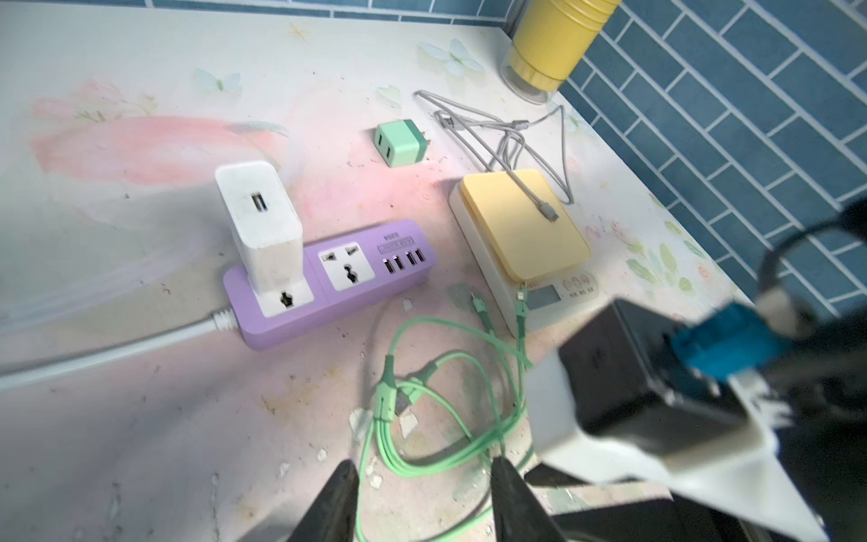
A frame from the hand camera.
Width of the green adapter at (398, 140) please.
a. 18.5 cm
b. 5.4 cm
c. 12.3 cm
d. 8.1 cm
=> b
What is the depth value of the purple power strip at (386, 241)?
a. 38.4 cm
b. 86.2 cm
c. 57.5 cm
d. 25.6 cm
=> d
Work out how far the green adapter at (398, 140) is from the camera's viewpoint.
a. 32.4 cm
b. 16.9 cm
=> a
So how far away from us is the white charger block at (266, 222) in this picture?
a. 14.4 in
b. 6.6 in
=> b
